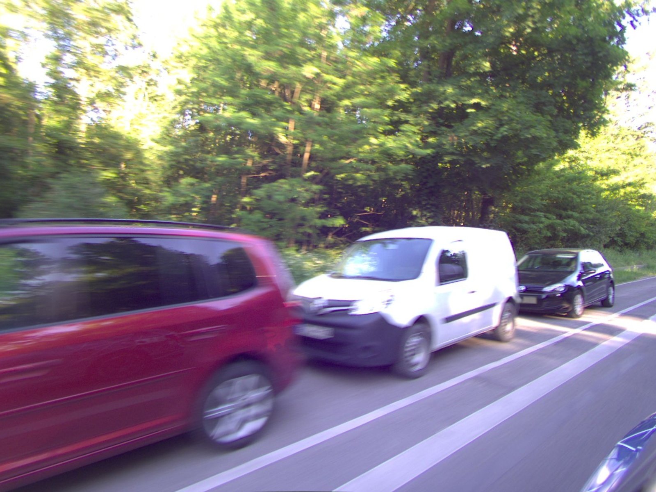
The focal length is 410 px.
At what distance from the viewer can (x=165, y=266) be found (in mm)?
2736

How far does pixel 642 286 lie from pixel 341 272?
15.4 m

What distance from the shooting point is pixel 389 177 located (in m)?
17.4

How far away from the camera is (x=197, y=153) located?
22023 millimetres

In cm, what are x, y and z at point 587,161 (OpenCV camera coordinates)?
(2019, -635, 3295)

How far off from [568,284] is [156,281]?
8761mm

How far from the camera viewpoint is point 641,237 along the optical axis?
142 feet

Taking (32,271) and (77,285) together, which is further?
(32,271)

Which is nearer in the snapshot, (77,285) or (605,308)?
(77,285)

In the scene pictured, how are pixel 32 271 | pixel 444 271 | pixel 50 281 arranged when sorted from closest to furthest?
pixel 50 281, pixel 32 271, pixel 444 271

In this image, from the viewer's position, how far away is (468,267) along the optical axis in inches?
233

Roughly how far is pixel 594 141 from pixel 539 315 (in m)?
31.5

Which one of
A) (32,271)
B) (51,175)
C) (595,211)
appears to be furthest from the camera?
(595,211)

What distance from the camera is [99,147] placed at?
12520 millimetres

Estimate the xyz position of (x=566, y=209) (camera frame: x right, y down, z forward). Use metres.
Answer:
(16.66, -2.48, 29.52)

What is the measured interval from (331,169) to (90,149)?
29.5 ft

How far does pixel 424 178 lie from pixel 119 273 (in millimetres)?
16612

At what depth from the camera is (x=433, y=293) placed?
4.96 meters

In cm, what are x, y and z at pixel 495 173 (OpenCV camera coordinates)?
(751, -314, 1877)

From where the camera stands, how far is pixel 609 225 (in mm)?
31615

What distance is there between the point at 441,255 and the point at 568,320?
3975 millimetres

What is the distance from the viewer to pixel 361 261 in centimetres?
575

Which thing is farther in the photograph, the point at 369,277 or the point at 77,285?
the point at 369,277
